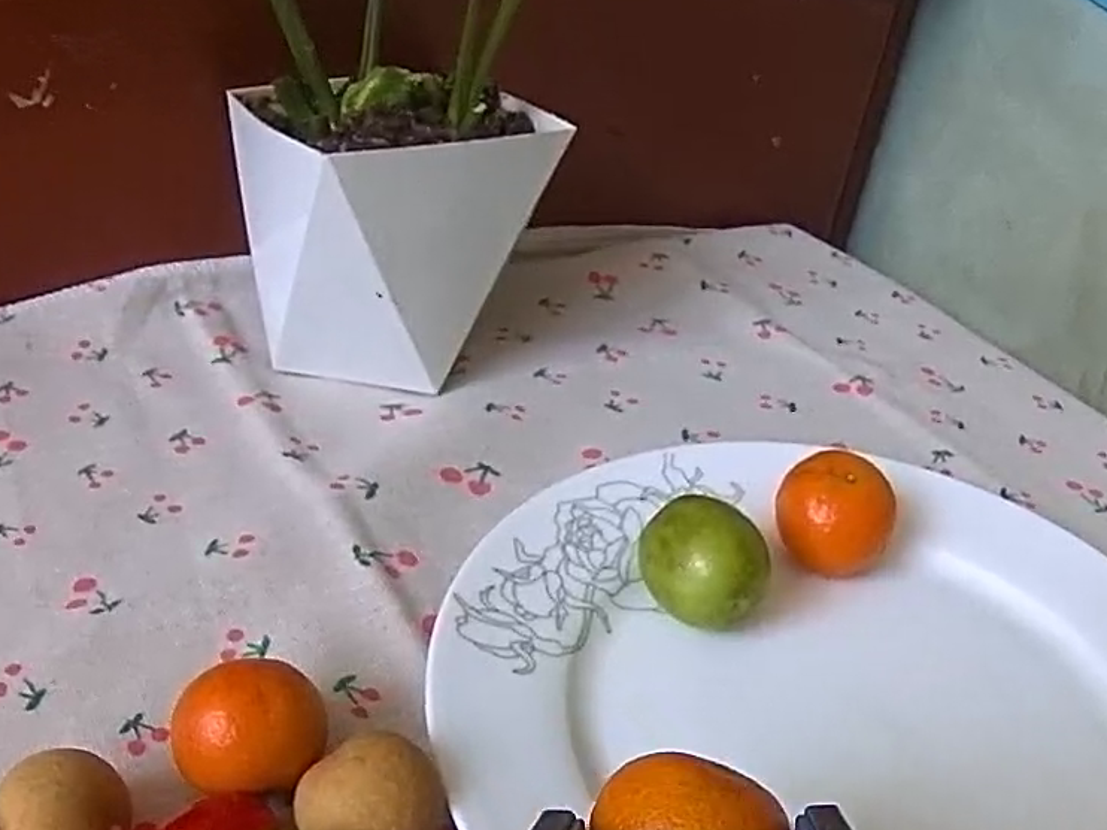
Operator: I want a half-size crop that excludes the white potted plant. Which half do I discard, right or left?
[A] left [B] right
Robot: A
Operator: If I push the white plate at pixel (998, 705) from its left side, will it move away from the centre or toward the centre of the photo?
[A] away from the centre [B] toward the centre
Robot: A
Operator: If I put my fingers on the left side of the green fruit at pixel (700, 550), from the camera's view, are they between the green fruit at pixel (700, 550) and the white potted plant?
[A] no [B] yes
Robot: B
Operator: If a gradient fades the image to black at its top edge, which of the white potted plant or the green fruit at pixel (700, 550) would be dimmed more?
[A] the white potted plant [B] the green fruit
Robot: A
